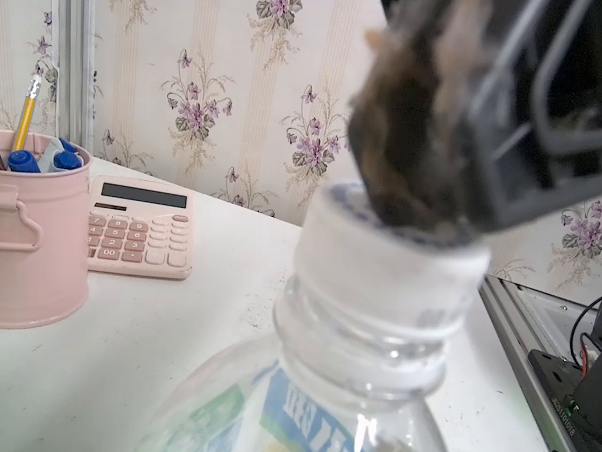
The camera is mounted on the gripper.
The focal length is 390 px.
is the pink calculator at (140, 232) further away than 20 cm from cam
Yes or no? yes
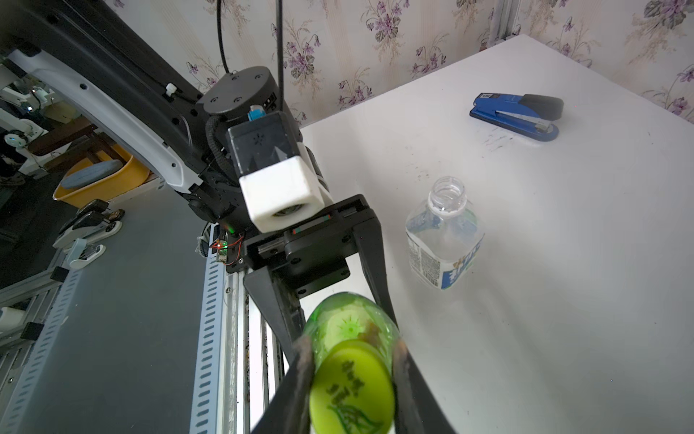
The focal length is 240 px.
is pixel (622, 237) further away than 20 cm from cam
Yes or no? yes
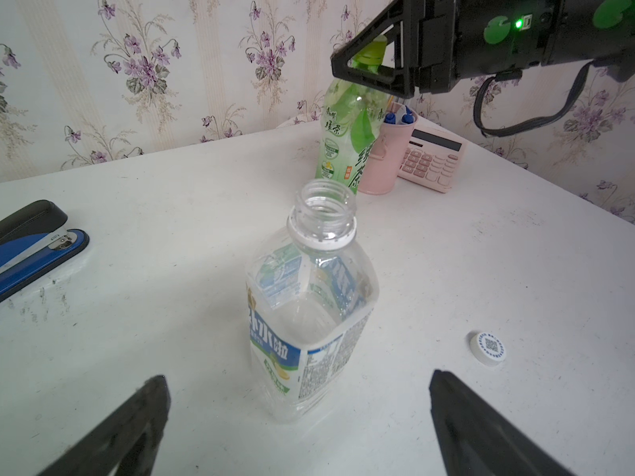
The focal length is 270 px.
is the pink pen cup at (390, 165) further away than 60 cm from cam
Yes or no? no
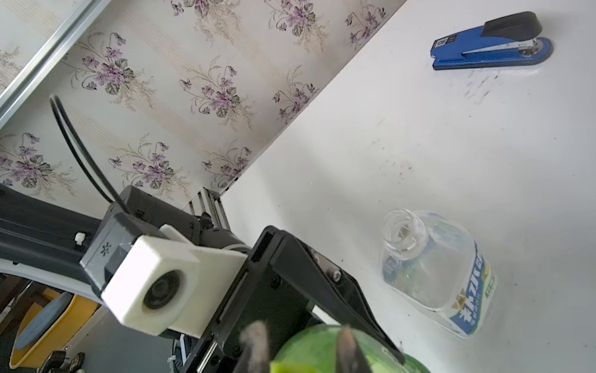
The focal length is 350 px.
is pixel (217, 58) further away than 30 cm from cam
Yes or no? yes
